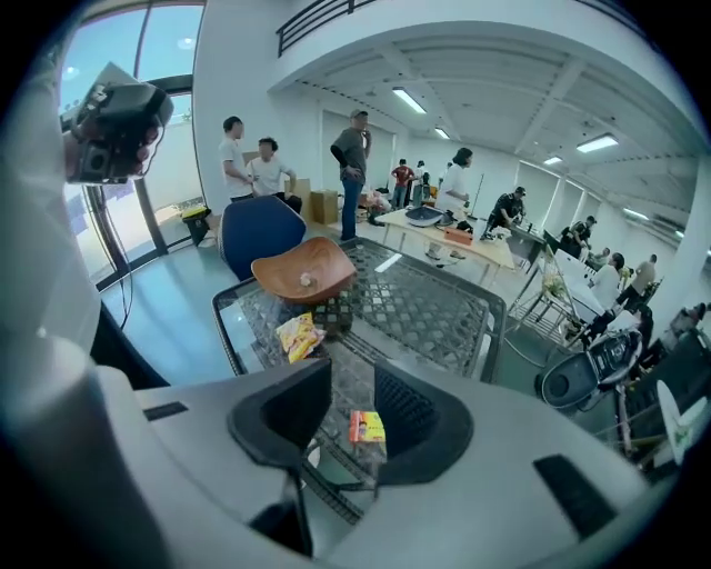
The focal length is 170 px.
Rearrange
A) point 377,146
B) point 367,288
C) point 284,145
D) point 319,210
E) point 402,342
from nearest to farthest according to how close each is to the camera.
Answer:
point 402,342 < point 367,288 < point 284,145 < point 319,210 < point 377,146

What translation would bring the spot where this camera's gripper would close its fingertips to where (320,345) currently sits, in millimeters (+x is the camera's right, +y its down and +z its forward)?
(-61, 80, 220)

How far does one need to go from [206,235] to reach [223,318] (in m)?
2.743

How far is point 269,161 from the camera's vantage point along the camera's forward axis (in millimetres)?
1957

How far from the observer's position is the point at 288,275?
0.451 metres

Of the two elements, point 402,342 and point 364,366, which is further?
point 402,342

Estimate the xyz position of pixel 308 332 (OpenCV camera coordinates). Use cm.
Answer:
(-8.2, 9.5, 28.7)

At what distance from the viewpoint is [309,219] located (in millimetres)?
3706

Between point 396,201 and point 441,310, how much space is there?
5403 millimetres

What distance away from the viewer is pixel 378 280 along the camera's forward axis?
0.517m

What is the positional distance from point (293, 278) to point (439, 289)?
434mm

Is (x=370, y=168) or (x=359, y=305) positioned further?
(x=370, y=168)

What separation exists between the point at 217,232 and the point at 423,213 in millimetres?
2694

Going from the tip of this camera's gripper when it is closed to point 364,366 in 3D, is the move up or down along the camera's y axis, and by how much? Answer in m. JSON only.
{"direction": "down", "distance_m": 0.108}

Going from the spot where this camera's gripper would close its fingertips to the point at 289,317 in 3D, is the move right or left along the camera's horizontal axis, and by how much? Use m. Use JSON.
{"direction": "left", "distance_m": 0.146}

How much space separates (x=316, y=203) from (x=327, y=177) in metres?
0.865

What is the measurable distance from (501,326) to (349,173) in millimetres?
2036

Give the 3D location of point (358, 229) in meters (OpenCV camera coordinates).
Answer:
(0.093, -1.086, 3.503)

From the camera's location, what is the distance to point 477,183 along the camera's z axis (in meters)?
4.315

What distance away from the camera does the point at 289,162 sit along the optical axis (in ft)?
9.367

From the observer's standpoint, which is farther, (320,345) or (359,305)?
(359,305)

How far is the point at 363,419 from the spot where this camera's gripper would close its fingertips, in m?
0.181

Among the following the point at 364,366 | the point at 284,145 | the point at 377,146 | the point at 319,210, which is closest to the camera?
the point at 364,366

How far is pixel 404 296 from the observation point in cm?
45.9

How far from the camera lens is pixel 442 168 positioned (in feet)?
15.407

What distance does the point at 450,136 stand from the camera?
12.613 feet

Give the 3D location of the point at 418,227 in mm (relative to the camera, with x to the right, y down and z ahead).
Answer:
(661, -543, 1617)
